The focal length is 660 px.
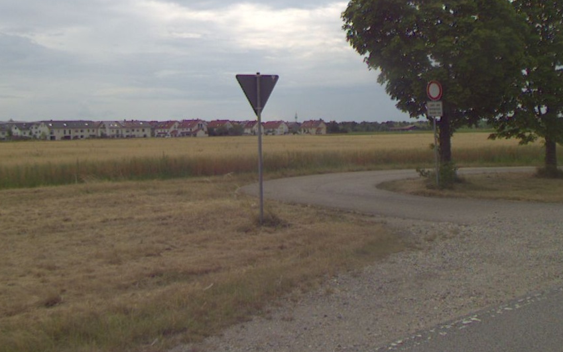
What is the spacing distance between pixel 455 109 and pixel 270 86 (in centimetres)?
1133

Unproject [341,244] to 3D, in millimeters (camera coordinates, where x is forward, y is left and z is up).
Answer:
(9935, -877, -970)

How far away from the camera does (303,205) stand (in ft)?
52.9

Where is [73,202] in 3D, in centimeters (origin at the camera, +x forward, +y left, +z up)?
(1546, 496, -62)

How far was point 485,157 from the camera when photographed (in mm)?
34110

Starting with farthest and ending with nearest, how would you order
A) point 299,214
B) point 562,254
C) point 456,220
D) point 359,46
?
point 359,46, point 299,214, point 456,220, point 562,254

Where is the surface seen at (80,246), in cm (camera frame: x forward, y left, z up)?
(937, 289, -98)

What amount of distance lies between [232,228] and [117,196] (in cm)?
620

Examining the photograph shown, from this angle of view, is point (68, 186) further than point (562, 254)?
Yes

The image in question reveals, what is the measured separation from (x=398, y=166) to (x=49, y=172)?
17232 millimetres

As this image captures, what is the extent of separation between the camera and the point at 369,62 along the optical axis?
21.0 meters

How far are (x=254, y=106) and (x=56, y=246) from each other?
14.1ft

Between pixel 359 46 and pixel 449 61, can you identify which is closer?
pixel 449 61

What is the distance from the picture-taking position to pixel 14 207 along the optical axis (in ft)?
46.8

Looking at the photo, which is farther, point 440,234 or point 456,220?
point 456,220

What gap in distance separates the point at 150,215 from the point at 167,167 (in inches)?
499

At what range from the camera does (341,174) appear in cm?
2810

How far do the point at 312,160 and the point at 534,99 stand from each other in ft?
35.0

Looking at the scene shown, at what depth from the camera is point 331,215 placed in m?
13.9

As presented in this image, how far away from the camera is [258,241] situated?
10031mm

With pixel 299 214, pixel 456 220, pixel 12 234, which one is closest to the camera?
pixel 12 234

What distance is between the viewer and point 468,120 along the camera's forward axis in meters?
22.9

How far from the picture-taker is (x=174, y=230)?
434 inches
